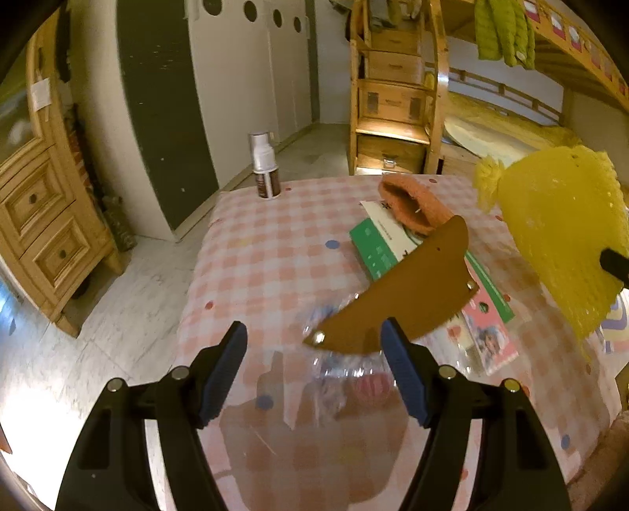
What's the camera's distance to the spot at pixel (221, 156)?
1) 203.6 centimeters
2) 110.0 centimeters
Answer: 2
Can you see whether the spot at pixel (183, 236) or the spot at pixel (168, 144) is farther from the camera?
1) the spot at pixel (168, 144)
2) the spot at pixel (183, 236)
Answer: 2
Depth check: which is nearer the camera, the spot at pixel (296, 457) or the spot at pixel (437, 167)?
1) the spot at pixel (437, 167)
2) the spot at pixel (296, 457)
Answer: 2
